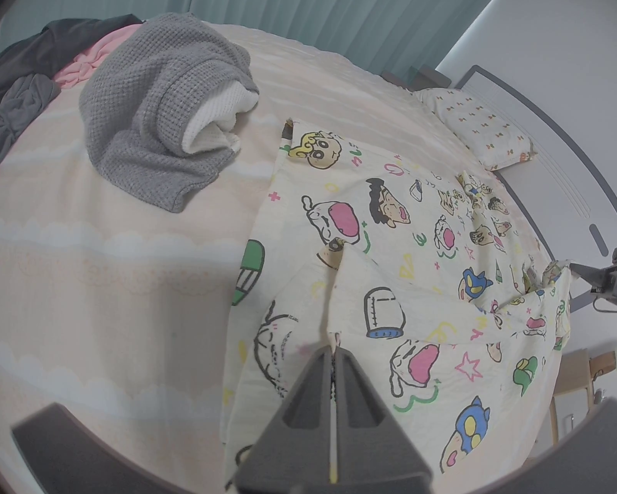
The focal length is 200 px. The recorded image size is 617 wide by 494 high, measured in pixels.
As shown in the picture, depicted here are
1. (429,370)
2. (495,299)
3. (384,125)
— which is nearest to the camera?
(429,370)

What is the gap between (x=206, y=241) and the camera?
110 mm

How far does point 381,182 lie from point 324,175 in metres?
0.052

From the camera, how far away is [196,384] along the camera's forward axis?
0.238ft

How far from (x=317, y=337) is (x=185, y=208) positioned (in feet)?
0.358

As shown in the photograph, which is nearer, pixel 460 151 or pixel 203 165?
pixel 203 165

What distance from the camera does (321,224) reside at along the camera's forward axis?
0.130 m

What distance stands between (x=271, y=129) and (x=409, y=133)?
1.069 feet

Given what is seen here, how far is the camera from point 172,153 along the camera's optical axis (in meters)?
0.107

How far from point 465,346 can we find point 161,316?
18.6cm

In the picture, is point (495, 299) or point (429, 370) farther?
point (495, 299)

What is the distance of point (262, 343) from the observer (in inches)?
3.38

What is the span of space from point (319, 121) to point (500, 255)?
13.61 inches

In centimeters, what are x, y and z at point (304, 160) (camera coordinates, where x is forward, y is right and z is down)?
(15.7, -0.4, -7.0)

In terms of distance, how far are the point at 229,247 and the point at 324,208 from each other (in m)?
0.068

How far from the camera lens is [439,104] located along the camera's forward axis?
0.768 meters

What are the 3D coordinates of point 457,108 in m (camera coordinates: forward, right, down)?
(0.733, 0.755, -0.729)

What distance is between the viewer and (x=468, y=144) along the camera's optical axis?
2.152 feet

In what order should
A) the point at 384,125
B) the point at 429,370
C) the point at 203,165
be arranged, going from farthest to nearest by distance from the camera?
the point at 384,125
the point at 203,165
the point at 429,370

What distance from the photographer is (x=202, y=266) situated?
10.2cm

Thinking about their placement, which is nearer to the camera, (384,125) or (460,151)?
(384,125)

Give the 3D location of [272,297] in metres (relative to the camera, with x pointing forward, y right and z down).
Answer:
(0.099, -0.019, 0.026)

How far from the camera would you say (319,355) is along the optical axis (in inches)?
3.08
